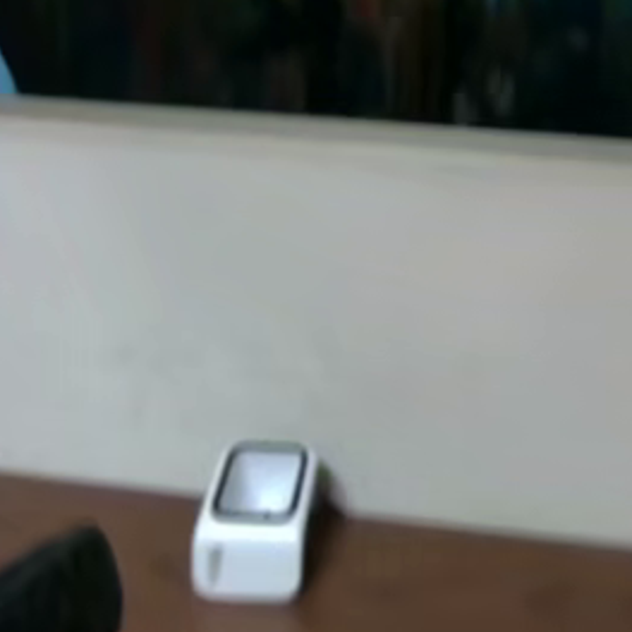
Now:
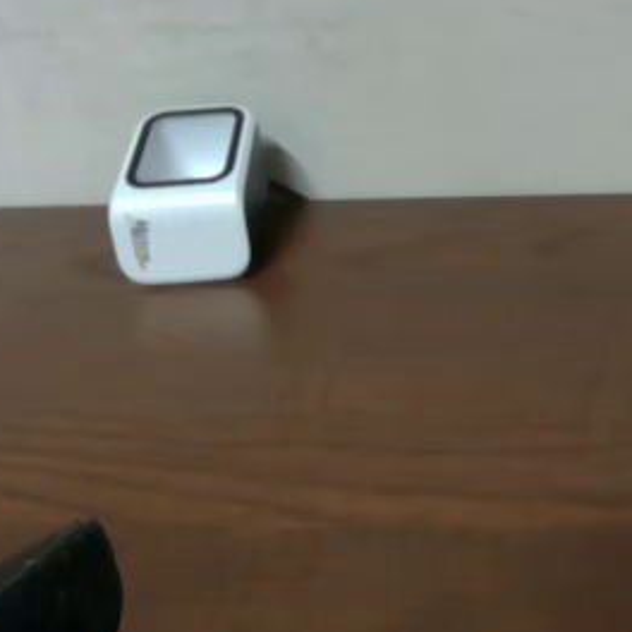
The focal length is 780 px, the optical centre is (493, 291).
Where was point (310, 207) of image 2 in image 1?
[349, 524]
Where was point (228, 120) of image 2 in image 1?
[295, 460]
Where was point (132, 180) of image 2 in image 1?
[216, 507]
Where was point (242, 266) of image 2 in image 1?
[291, 596]
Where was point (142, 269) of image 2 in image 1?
[210, 587]
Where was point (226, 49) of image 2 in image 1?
[303, 395]
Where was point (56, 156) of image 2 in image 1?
[146, 448]
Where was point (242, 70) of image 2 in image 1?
[313, 406]
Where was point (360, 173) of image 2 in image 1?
[391, 498]
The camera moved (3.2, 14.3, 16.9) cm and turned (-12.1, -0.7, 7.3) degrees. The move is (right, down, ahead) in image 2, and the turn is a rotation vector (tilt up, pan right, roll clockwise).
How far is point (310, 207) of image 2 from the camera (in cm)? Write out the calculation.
Match in image 1: (349, 524)
Lens distortion: small
With the camera's turn undone = (349, 524) rotated by (12.1, 0.7, -7.3) degrees = (384, 368)
Shift in y = 368 − 207 = 161 px
Pixels from centre = 368 − 291 = 77 px
Depth = (focal length × move down − pixels from centre × move ahead) / shift = (780 × 14.3 − 77 × 16.9) / 161 = (11154 − 1301.3) / 161 = 9852.7 / 161 = 61.2 cm
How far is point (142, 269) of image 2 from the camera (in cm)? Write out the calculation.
Match in image 1: (210, 587)
Lens distortion: small
With the camera's turn undone = (210, 587) rotated by (12.1, 0.7, -7.3) degrees = (264, 440)
Shift in y = 440 − 269 = 171 px
Pixels from centre = 440 − 291 = 149 px
Depth = (focal length × move down − pixels from centre × move ahead) / shift = (780 × 14.3 − 149 × 16.9) / 171 = (11154 − 2518.1) / 171 = 8635.9 / 171 = 50.5 cm
